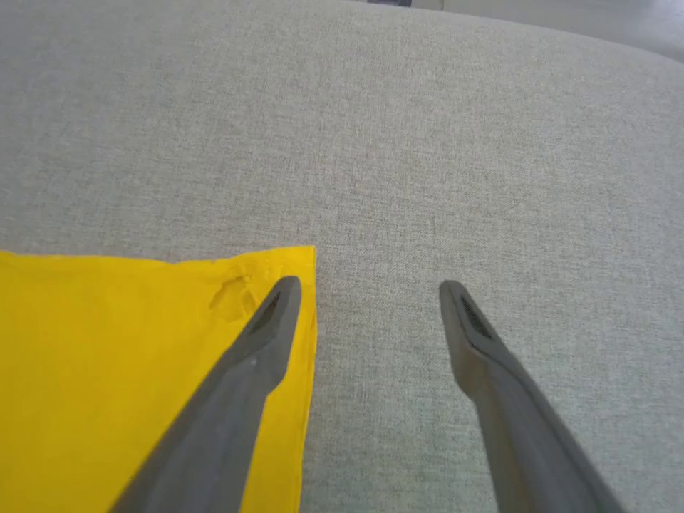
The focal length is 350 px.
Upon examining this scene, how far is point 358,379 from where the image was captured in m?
0.135

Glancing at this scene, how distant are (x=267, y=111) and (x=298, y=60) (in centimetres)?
4.3

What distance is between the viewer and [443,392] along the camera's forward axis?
0.443 feet

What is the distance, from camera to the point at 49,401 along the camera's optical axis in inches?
4.96

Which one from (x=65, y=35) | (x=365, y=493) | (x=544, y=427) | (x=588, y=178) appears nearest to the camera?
(x=544, y=427)

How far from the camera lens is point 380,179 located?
167 millimetres

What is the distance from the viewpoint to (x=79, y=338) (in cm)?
13.3

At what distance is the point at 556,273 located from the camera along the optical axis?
154 mm

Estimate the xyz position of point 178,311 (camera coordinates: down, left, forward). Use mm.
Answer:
(21, 63, 137)

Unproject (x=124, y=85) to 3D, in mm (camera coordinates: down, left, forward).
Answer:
(-90, 113, 183)

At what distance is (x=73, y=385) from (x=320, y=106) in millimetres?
162

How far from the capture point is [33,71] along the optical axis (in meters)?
0.186

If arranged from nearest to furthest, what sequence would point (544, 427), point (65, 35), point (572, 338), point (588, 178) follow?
point (544, 427) < point (572, 338) < point (588, 178) < point (65, 35)

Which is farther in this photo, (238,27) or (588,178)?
(238,27)

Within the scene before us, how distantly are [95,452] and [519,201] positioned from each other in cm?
20.0

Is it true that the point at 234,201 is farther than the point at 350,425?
Yes

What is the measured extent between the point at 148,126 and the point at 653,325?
254mm

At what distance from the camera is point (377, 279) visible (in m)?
0.149

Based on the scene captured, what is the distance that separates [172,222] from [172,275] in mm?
25

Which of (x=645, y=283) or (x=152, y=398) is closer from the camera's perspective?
(x=152, y=398)

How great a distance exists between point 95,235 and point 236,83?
103 millimetres

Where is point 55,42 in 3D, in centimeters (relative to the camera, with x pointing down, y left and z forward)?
(-12.2, 16.3, 19.7)

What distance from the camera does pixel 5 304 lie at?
0.137 metres
